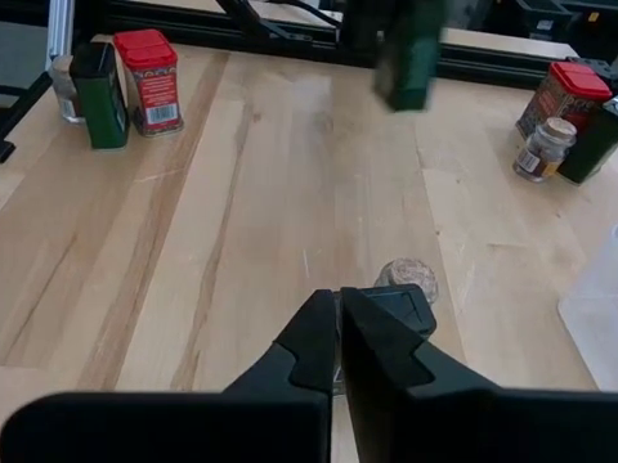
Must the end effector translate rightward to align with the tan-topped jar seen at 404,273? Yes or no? Yes
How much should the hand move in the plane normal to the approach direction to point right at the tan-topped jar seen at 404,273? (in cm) 6.1 to the right, 6.4 down
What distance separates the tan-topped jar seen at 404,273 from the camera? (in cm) 27.2
